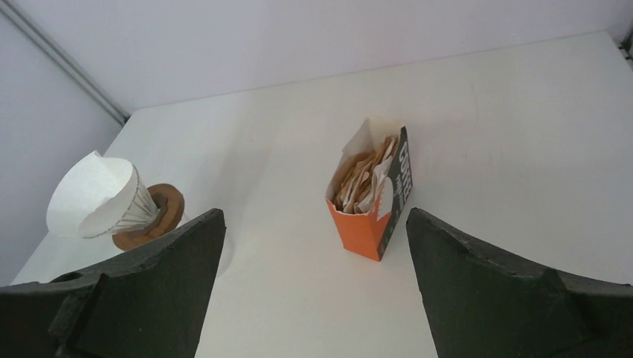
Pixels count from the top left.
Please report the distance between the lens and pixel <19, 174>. 71.5 cm.
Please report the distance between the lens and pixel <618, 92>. 47.0 cm.
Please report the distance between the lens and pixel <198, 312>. 11.4 cm.
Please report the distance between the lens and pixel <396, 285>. 40.4 cm.
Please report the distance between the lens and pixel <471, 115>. 53.0 cm.
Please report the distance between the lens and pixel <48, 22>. 72.9 cm.
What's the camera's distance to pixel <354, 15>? 60.0 cm.
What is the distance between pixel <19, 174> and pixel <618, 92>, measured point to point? 114.8 cm.
